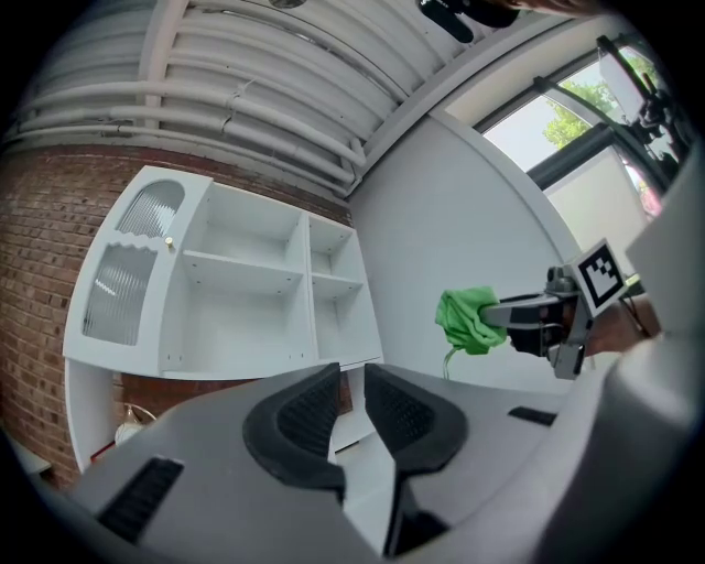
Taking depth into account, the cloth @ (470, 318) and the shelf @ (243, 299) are 75.0 cm apart.
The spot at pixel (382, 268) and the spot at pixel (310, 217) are 62.7 cm apart.
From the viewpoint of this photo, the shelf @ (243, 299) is 62.5 cm away.
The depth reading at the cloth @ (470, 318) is 19.5 cm.
